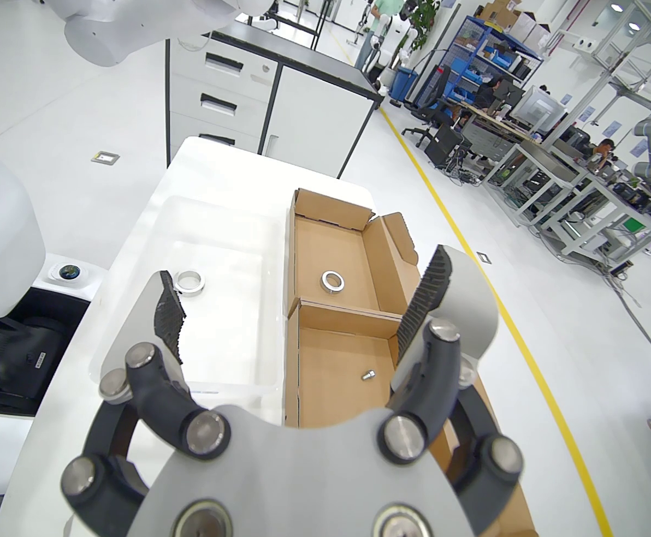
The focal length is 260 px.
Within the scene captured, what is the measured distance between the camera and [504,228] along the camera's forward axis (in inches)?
123.27

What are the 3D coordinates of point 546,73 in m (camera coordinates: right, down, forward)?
(3.972, -3.472, 4.394)

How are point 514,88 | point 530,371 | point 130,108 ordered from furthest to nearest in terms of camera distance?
point 514,88
point 130,108
point 530,371

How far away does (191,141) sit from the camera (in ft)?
2.273

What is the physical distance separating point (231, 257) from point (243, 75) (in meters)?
0.737

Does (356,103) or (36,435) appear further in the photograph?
(356,103)

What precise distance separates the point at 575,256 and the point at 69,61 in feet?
20.115

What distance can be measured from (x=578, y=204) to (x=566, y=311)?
1.900 m

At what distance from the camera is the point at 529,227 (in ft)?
11.427

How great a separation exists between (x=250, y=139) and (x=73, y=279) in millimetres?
758

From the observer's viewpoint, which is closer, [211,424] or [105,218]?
[211,424]

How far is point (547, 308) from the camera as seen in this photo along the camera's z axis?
91.50 inches

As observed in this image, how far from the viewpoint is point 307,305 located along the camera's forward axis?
0.420 m

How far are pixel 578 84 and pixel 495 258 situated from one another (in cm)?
410.1

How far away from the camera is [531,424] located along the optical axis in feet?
4.827

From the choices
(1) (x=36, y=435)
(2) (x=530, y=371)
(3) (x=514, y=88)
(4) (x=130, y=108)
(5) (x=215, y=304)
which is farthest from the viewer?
(3) (x=514, y=88)

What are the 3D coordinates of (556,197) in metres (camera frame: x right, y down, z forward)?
(2.957, -0.900, 3.337)

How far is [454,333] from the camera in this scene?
8.1 centimetres

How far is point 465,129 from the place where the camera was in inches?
138.96

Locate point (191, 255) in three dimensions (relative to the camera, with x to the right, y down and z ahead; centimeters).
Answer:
(-24.9, -2.3, 46.5)

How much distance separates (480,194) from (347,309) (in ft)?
12.680

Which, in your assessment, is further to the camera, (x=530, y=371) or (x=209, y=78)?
(x=530, y=371)

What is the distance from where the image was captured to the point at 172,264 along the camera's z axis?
43.9cm
